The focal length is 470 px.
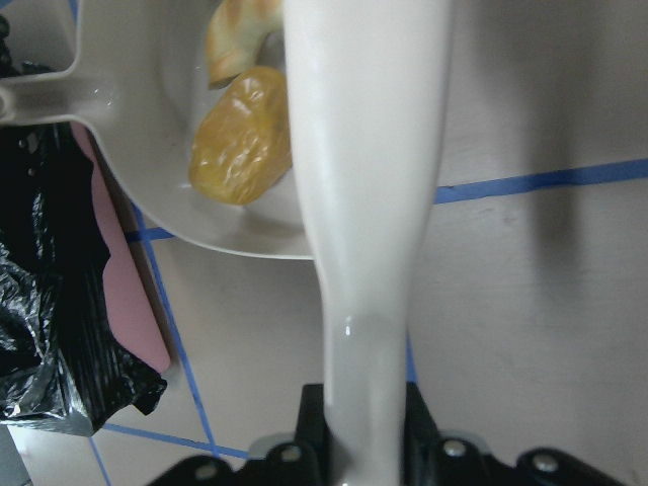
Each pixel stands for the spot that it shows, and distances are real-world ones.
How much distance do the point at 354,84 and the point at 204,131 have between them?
0.19 m

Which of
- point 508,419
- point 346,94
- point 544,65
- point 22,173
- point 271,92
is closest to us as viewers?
point 346,94

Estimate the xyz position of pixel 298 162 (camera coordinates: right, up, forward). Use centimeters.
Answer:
(-0.9, 2.2, 13.4)

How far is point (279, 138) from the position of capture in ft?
0.91

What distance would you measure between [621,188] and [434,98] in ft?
0.56

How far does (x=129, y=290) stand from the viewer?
43.8 centimetres

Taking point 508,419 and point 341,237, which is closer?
point 341,237

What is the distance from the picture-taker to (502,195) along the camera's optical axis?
27.1 cm

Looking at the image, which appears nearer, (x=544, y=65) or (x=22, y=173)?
(x=544, y=65)

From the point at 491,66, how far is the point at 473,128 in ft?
0.11

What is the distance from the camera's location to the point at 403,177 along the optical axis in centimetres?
12.5

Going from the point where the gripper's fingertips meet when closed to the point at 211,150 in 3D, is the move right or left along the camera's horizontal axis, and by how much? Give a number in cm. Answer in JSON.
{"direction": "left", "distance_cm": 8.4}

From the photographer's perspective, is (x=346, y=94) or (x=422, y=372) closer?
(x=346, y=94)

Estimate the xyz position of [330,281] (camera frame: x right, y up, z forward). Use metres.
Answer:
(0.000, -0.012, 0.133)

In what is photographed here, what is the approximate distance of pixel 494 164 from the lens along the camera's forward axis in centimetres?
26.7

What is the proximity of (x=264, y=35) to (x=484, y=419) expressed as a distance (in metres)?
0.29

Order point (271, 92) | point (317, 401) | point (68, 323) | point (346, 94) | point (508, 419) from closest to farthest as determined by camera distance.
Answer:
point (346, 94)
point (317, 401)
point (271, 92)
point (508, 419)
point (68, 323)

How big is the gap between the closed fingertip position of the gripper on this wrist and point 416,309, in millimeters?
172

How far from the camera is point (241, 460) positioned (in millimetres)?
476

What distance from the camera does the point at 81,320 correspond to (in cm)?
39.2

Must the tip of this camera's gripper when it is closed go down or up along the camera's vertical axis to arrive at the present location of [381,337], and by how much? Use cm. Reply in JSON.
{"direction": "up", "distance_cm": 3.3}

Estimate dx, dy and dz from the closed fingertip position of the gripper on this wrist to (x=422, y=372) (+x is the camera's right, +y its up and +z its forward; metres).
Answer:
(0.056, -0.036, 0.179)

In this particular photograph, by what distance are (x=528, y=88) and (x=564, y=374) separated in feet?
0.57

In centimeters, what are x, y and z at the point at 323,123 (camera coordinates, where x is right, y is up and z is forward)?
(-0.2, 3.1, 12.5)

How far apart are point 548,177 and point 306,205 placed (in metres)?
0.18

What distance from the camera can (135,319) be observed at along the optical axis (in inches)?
17.38

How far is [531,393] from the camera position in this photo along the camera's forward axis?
0.30 m
